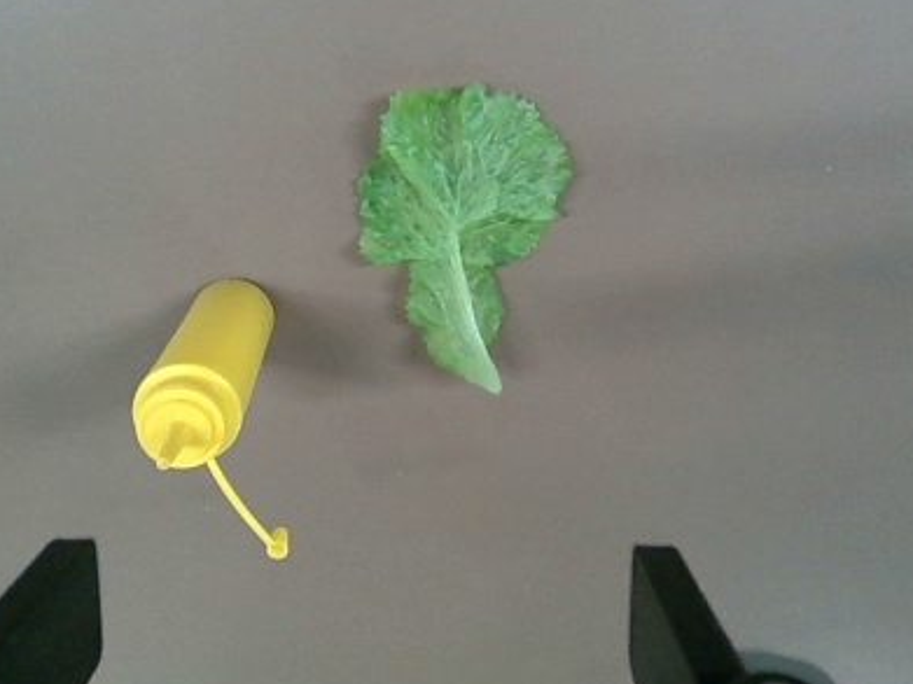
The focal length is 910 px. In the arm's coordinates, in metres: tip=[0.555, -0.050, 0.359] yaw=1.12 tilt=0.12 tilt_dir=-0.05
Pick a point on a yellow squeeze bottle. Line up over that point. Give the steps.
Yellow squeeze bottle: at (190, 398)
Going straight down, the gripper lands at: (376, 199)
Gap right in the image ≈ -0.080 m
Gap up in the image ≈ -0.057 m
Image right, in the arm's axes = (cos(yaw), sin(yaw)) = (cos(1.12), sin(1.12)) = (0.436, 0.900)
Image up, in the arm's axes = (-sin(yaw), cos(yaw)) = (-0.900, 0.436)
Move = gap right · image right + gap up · image up = -0.080 · (0.436, 0.900) + (-0.057) · (-0.900, 0.436) = (0.016, -0.097) m
Target = tip + move = (0.555, -0.050) + (0.016, -0.097) = (0.571, -0.147) m
Length of the move = √(0.016² + (-0.097)²) = 0.098 m
Already lined up (within 0.02 m)? 0.098 ≥ 0.02, so no
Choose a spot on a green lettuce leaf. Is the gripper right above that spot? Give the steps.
Green lettuce leaf: at (465, 176)
Going straight down, the gripper lands at: (376, 199)
Gap right in the image ≈ 0.049 m
Gap up in the image ≈ 0.015 m
Image right, in the arm's axes = (cos(yaw), sin(yaw)) = (cos(1.12), sin(1.12)) = (0.436, 0.900)
Image up, in the arm's axes = (-sin(yaw), cos(yaw)) = (-0.900, 0.436)
Move = gap right · image right + gap up · image up = 0.049 · (0.436, 0.900) + 0.015 · (-0.900, 0.436) = (0.008, 0.051) m
Target = tip + move = (0.555, -0.050) + (0.008, 0.051) = (0.563, 0.001) m
Length of the move = √(0.008² + 0.051²) = 0.052 m
Lined up (within 0.02 m)? 0.052 ≥ 0.02, so no
